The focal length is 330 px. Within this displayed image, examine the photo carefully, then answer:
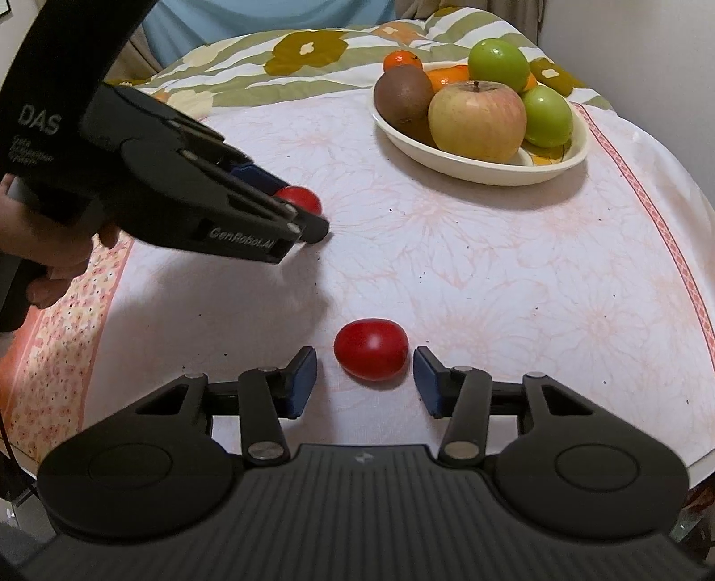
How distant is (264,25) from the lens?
113.3 centimetres

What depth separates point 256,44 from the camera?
2.876ft

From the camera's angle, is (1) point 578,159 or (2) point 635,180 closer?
(1) point 578,159

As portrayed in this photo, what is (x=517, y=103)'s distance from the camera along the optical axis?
18.8 centimetres

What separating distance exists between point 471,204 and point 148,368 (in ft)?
0.80

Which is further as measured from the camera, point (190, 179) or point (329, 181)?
point (329, 181)

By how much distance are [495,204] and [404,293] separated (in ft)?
0.33

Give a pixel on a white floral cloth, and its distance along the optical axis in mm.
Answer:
(492, 268), 193 mm

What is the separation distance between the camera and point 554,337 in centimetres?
16.4

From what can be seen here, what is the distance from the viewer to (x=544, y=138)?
0.23 metres

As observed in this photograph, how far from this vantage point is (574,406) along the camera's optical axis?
69mm

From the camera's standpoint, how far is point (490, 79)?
0.708ft

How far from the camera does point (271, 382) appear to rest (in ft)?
0.32

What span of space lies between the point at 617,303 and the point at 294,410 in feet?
0.66

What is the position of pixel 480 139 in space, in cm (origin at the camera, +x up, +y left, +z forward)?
(8.7, -7.7, 19.4)

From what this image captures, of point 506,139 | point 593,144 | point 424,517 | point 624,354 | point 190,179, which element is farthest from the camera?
point 593,144

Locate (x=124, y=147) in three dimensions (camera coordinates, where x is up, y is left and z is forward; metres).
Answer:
(0.042, 0.079, 0.084)

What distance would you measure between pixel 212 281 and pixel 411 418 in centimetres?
15.0
